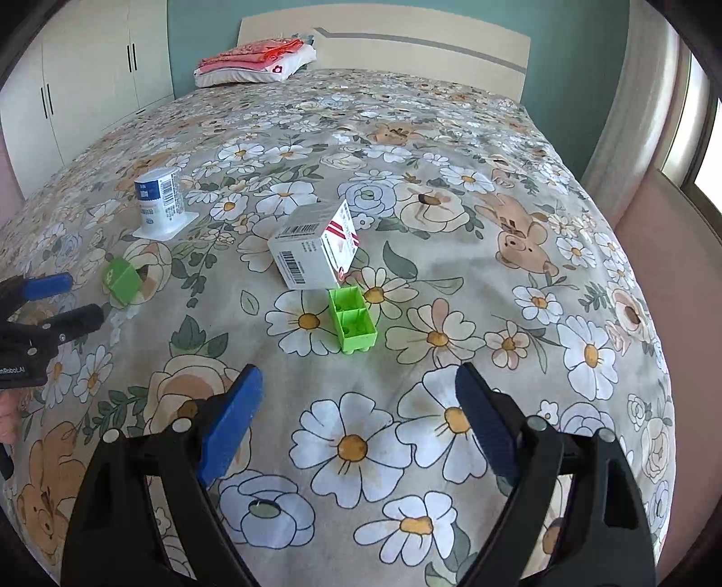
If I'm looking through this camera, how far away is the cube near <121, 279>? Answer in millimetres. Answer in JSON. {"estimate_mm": 171}
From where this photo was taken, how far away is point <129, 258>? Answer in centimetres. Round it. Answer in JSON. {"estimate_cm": 21}
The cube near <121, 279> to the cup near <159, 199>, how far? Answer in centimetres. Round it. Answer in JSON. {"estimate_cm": 8}
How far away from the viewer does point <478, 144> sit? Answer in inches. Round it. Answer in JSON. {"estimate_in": 18}
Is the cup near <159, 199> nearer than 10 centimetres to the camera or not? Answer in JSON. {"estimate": false}
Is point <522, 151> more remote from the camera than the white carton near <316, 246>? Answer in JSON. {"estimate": true}
